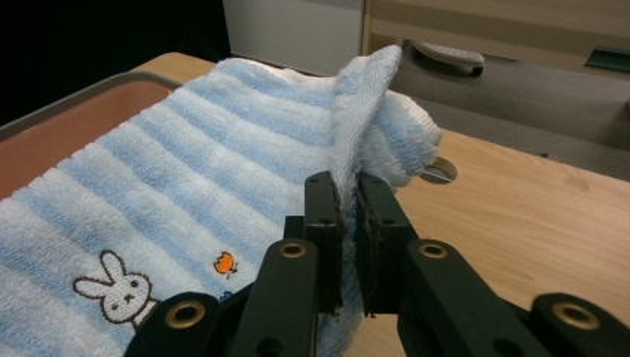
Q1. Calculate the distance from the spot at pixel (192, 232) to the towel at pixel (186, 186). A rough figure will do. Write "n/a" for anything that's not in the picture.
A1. Roughly 3 cm in a straight line.

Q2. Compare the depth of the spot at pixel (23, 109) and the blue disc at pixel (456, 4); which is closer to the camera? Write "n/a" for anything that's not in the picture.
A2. n/a

